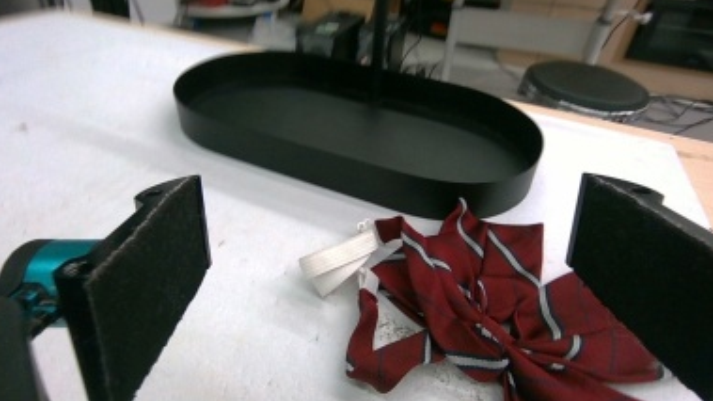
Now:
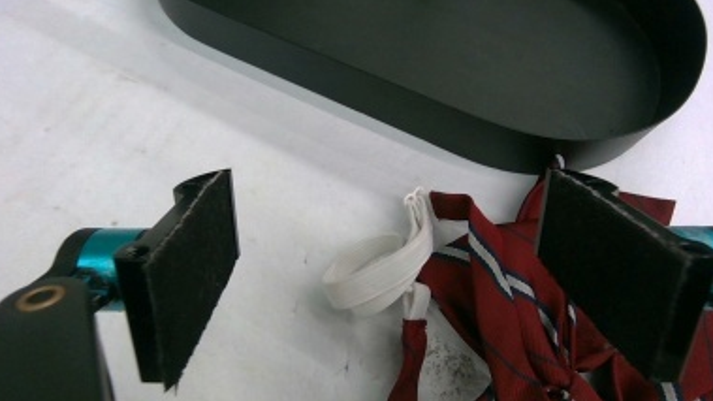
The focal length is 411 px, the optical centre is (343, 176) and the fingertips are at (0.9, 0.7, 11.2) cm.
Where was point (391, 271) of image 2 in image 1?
[347, 250]
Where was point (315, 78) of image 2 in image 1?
[294, 165]
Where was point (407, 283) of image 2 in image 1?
[359, 262]
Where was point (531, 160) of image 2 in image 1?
[444, 206]
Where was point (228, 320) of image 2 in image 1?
[223, 309]
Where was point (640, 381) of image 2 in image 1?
[536, 325]
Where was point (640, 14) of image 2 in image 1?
[509, 135]
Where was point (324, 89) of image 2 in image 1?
[300, 173]
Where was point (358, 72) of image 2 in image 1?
[323, 152]
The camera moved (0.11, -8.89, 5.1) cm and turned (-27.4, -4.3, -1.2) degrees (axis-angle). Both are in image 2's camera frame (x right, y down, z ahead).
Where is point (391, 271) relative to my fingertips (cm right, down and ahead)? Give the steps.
Same point in image 1: (347, 250)
Lens distortion: small
With the camera's turn undone = (347, 250) rotated by (27.4, 4.3, 1.2) degrees = (380, 49)
Shift in y = 49 - 271 = -222 px
Pixels from centre = 49 - 176 = -127 px
Depth = (focal length * move down - pixels from centre * move ahead) / shift = (411 * (-8.89) - (-127) * 5.1) / (-222) = (-3653.79 - (-647.7)) / (-222) = -3006.09 / (-222) = 13.5 cm
Right of the camera = (x - centre x) * depth / focal length = (391 - 343) * 13.5 / 411 = 1.6 cm
Down from the camera = (y - centre y) * depth / focal length = (271 - 176) * 13.5 / 411 = 3.1 cm
Offset = (right, down, depth) - fingertips = (1.6, 3.1, 13.5) - (0.9, 0.7, 11.2) = (0.7, 2.4, 2.3) cm
Between the fingers? no
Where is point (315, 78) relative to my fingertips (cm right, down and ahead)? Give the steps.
Same point in image 1: (294, 165)
Lens distortion: small
With the camera's turn undone = (294, 165) rotated by (27.4, 4.3, 1.2) degrees = (324, -51)
Shift in y = -51 - 78 = -129 px
Pixels from centre = -51 - 176 = -227 px
Depth = (focal length * move down - pixels from centre * move ahead) / shift = (411 * (-8.89) - (-227) * 5.1) / (-129) = (-3653.79 - (-1157.7)) / (-129) = -2496.09 / (-129) = 19.3 cm
Right of the camera = (x - centre x) * depth / focal length = (315 - 343) * 19.3 / 411 = -1.3 cm
Down from the camera = (y - centre y) * depth / focal length = (78 - 176) * 19.3 / 411 = -4.6 cm
Offset = (right, down, depth) - fingertips = (-1.3, -4.6, 19.3) - (0.9, 0.7, 11.2) = (-2.2, -5.3, 8.1) cm
Between the fingers? no
